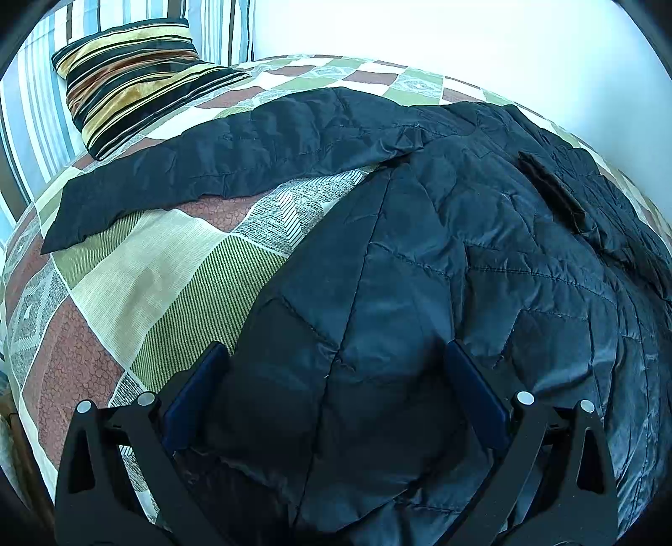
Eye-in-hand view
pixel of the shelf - not in frame
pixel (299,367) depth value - 8.8 centimeters
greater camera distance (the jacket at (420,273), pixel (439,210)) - pixel (439,210)
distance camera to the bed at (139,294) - 12.5 centimeters
